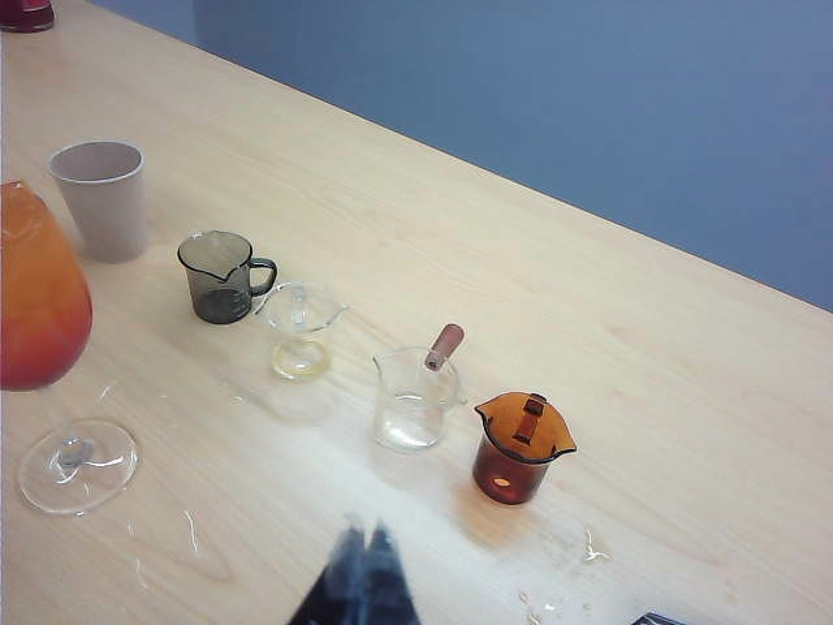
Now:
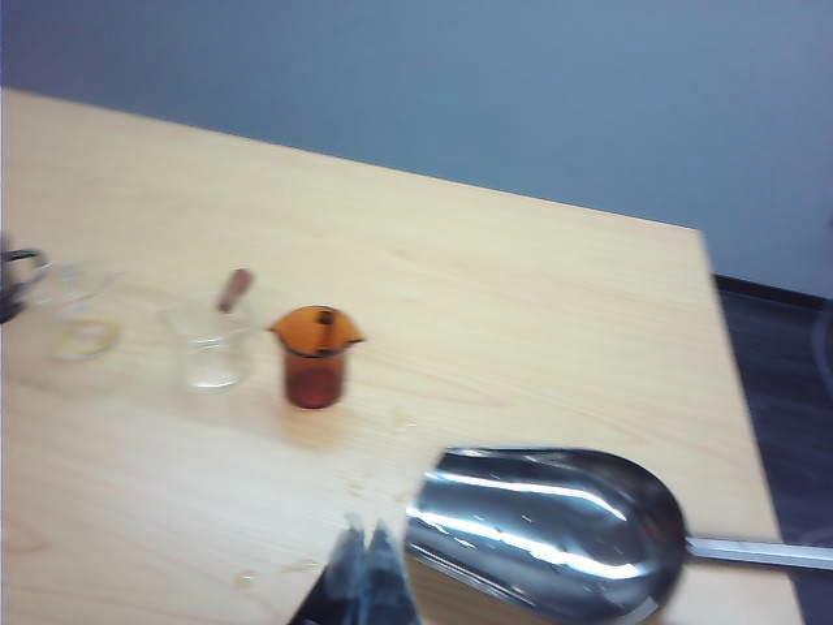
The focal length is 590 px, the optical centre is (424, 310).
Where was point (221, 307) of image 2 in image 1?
[431, 364]
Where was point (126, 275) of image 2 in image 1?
[346, 296]
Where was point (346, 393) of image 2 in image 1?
[539, 495]
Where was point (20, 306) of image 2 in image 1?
[251, 309]
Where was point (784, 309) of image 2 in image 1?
out of view
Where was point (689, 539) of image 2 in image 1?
out of view
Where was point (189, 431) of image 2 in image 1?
[377, 490]
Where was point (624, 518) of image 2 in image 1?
out of view
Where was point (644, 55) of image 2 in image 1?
out of view
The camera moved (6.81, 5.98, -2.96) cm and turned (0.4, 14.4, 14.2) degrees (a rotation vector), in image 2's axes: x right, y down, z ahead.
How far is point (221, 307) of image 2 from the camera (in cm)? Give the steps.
Match in image 1: (431, 364)
Lens distortion: small
With the camera's turn undone = (431, 364) rotated by (-0.4, -14.4, -14.2) degrees = (296, 385)
Shift in y = 385 - 307 = 78 px
Pixels from centre = 385 - 310 = 75 px
Depth = (focal length * move down - pixels from centre * move ahead) / shift = (590 * 5.98 - 75 * (-2.96)) / 78 = (3528.2 - (-222)) / 78 = 3750.2 / 78 = 48.1 cm
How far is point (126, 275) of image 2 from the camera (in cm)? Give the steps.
Match in image 1: (346, 296)
Lens distortion: small
With the camera's turn undone = (346, 296) rotated by (-0.4, -14.4, -14.2) degrees = (187, 339)
Shift in y = 339 - 275 = 64 px
Pixels from centre = 339 - 310 = 29 px
Depth = (focal length * move down - pixels from centre * move ahead) / shift = (590 * 5.98 - 29 * (-2.96)) / 64 = (3528.2 - (-85.84)) / 64 = 3614.04 / 64 = 56.5 cm
